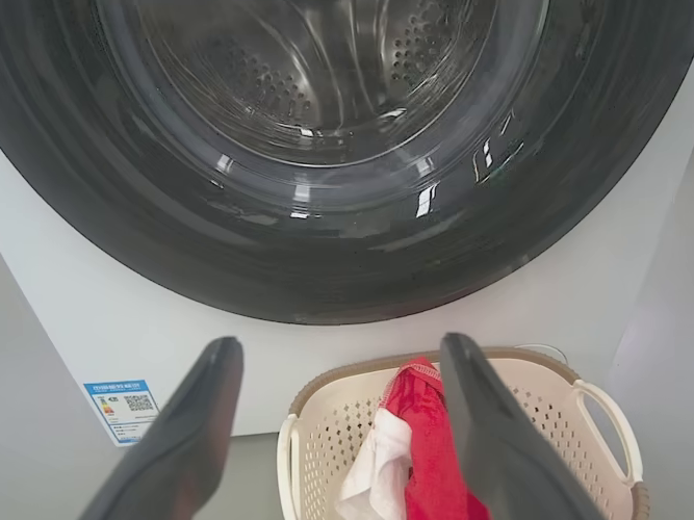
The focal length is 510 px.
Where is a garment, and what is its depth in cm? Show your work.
Position in the image: (369, 504)
Endpoints: (339, 491), (403, 496)
Apparent size = √((403 − 339)² + (496 − 491)²) = 64 px
Physical size ≈ 5.8 cm
Depth = focal length × physical size / apparent size = 510 × 5.8 / 64 = 46.2 cm
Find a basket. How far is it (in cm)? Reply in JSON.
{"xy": [328, 421], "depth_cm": 52.3}
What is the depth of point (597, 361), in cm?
56.6
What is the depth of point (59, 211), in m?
0.385
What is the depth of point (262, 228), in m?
0.422
